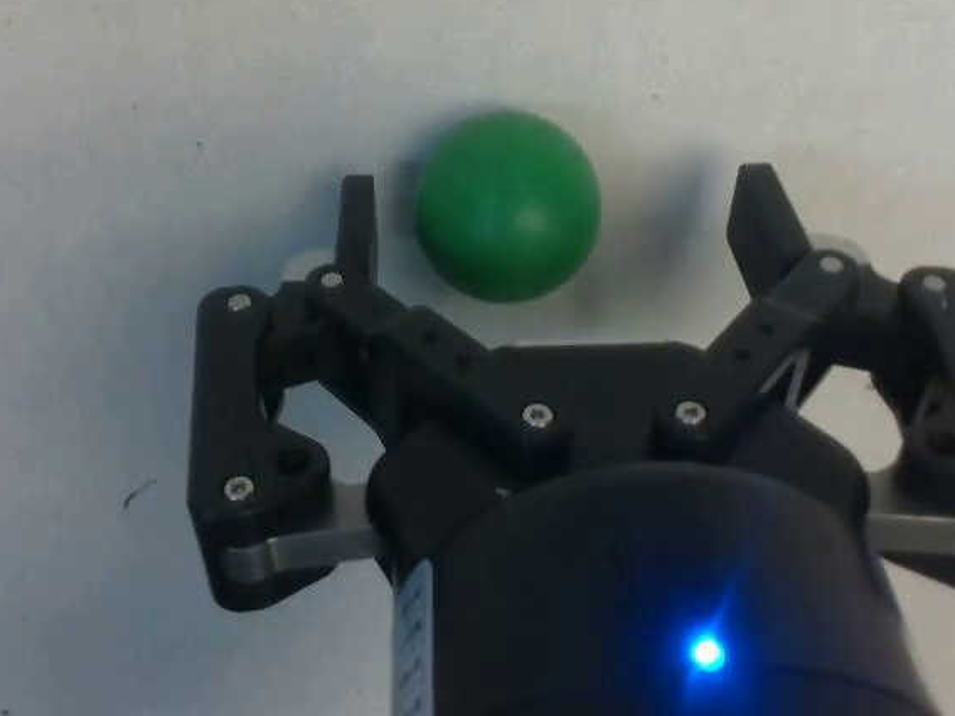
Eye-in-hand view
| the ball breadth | 1.6 in |
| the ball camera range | 8.6 in |
